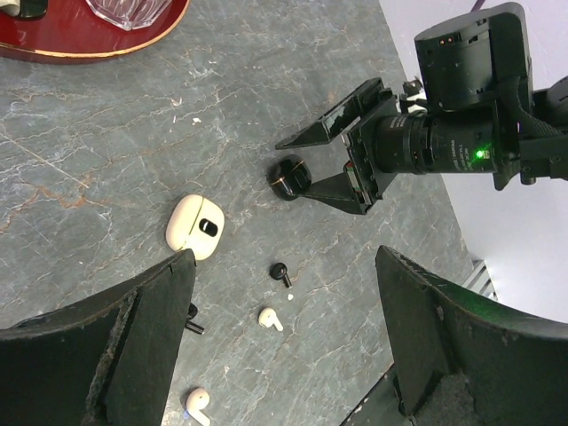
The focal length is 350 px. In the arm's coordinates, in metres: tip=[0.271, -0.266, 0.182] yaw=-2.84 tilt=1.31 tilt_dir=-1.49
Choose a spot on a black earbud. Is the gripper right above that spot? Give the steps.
Black earbud: at (279, 271)
Where the gripper would land: (148, 296)
Gap right in the image: about 0.124 m
Gap up in the image: about 0.033 m
Image right, in the arm's axes = (cos(yaw), sin(yaw)) = (cos(-2.84), sin(-2.84)) = (-0.955, -0.297)
Image up, in the arm's axes = (-sin(yaw), cos(yaw)) = (0.297, -0.955)
Move = gap right * image right + gap up * image up = 0.124 * (-0.955, -0.297) + 0.033 * (0.297, -0.955) = (-0.109, -0.068) m
Target = tip + move = (0.271, -0.266) + (-0.109, -0.068) = (0.162, -0.334) m
Distance to move = sqrt((-0.109)^2 + (-0.068)^2) = 0.128 m
Lined up (within 0.02 m)? 0.128 >= 0.02, so no
